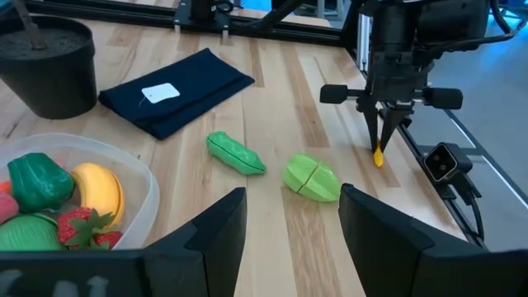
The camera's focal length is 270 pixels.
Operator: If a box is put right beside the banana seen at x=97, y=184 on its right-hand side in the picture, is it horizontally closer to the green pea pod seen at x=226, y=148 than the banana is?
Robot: yes
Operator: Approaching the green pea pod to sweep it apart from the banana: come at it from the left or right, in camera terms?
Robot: left
